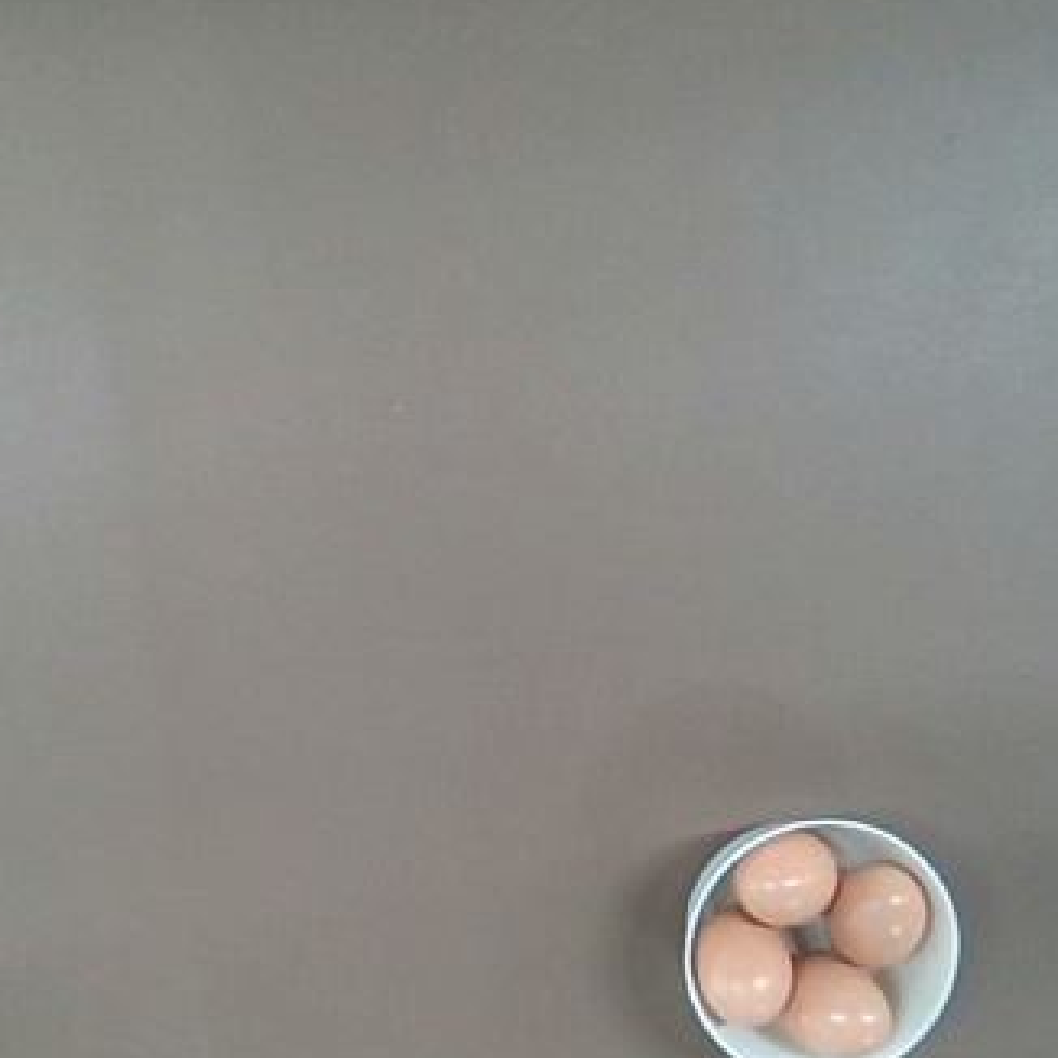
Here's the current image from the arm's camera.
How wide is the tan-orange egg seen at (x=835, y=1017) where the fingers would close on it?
4.2 centimetres

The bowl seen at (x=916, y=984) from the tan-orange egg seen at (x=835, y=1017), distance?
4.5 centimetres

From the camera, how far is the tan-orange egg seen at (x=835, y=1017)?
52.6 centimetres

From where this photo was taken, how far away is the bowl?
54.2 centimetres

